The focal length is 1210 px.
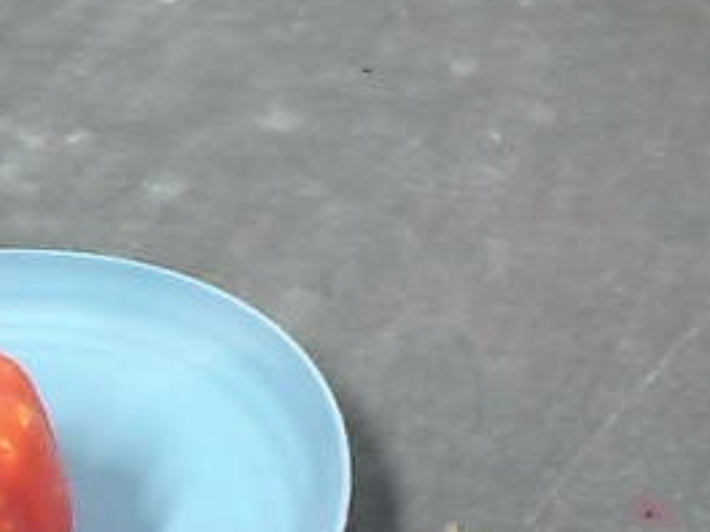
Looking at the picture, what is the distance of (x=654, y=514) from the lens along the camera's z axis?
0.963ft

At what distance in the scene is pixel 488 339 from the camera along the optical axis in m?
0.356

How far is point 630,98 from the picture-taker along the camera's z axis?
1.598 ft

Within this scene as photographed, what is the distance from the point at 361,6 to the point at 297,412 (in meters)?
0.311

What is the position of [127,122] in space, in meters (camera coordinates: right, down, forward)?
(-0.087, -0.055, 0.480)

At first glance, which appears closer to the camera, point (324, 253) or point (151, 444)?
point (151, 444)

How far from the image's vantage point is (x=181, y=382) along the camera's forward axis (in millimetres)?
332

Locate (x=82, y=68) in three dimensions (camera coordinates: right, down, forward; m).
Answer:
(-0.114, -0.082, 0.522)

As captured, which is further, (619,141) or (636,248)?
(619,141)

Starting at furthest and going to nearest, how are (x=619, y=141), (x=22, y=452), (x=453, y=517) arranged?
(x=619, y=141) → (x=453, y=517) → (x=22, y=452)

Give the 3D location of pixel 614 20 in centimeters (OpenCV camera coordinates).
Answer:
(11.8, -11.1, 55.2)

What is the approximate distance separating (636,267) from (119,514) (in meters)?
0.182

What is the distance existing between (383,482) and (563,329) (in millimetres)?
83

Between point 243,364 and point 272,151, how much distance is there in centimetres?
14.9

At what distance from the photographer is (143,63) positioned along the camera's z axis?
1.727ft

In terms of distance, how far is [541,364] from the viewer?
1.135 ft

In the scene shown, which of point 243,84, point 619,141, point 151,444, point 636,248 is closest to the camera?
point 151,444

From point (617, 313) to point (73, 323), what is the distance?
160 mm

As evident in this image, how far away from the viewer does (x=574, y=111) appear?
47.7cm

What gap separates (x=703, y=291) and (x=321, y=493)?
0.503ft

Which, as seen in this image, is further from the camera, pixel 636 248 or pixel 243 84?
pixel 243 84

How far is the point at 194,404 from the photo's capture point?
0.326m

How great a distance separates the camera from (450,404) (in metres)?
0.333
